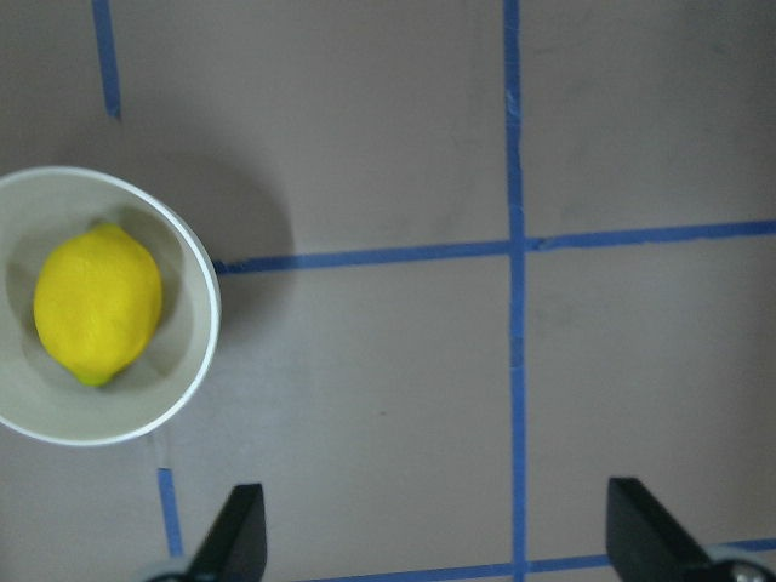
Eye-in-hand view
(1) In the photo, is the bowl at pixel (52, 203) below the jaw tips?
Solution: No.
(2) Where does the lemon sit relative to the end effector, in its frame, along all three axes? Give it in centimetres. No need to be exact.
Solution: 17 centimetres to the left, then 4 centimetres up, then 15 centimetres forward.
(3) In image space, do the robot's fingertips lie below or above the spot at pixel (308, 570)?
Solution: Above.
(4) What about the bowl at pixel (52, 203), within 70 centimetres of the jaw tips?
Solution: Yes.
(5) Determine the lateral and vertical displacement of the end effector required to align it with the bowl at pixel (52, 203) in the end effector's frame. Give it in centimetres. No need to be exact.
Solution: 20 centimetres to the left, then 9 centimetres up.
